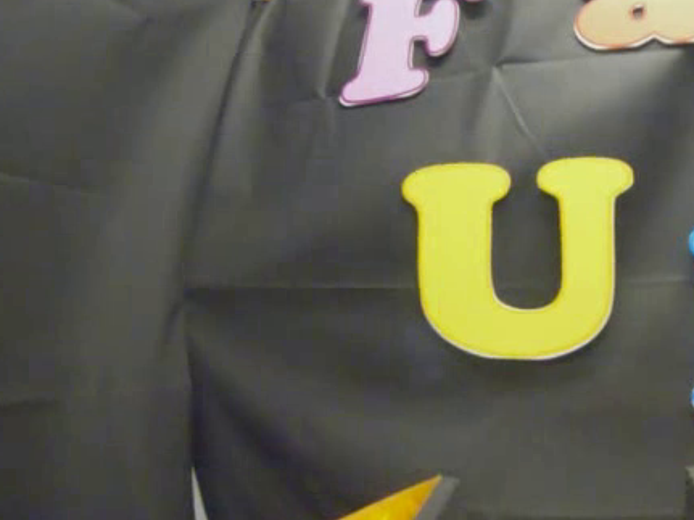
Input: Find the distance between the spot at pixel (403, 380) and the spot at pixel (260, 266). Measure in meters. Return JSON.
Output: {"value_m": 0.293}
Input: what depth is the spot at pixel (190, 95) at
Measure in meters. Return JSON.
Output: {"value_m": 0.865}
Input: Depth estimate for the spot at pixel (300, 498), please. Measure in meters. Return JSON.
Output: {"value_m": 0.716}
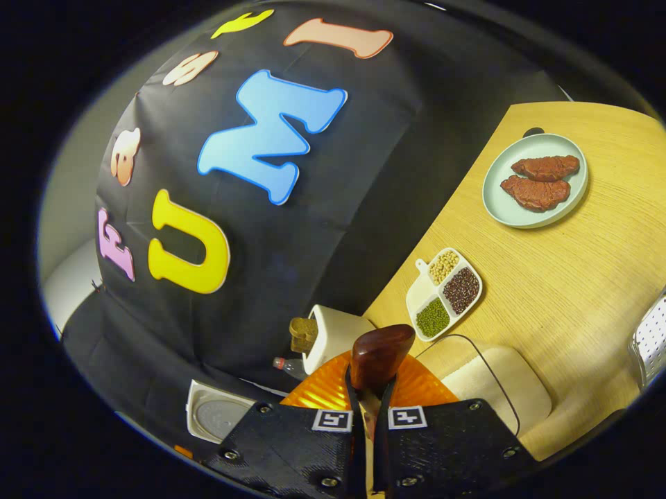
Input: Find the distance between the spot at pixel (234, 312) and the spot at pixel (540, 220). Measure in meters. Return JSON.
Output: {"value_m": 0.803}
Input: what depth is the spot at pixel (414, 116) at
Measure in meters. Return JSON.
Output: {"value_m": 0.397}
Input: Depth estimate for the spot at pixel (479, 269), please. Measure in meters. Return JSON.
Output: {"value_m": 0.318}
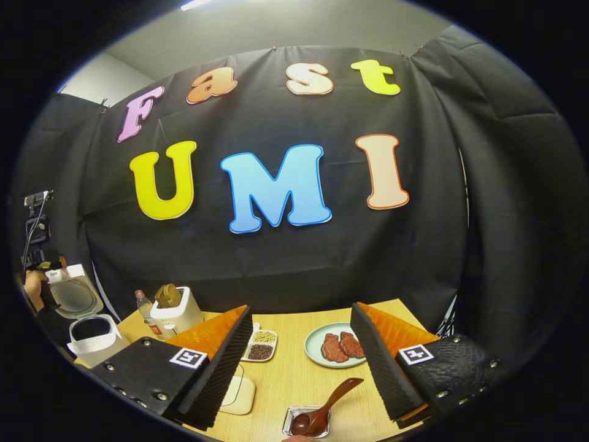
Input: Find the distance between the spot at pixel (170, 286) and the spot at pixel (171, 193). Measure in meters. Return JSON.
Output: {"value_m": 0.378}
Input: what depth is the spot at pixel (137, 192) at
Measure in meters. Return JSON.
Output: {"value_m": 0.612}
Input: Depth estimate for the spot at pixel (170, 286), please. Measure in meters. Return JSON.
Output: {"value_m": 0.509}
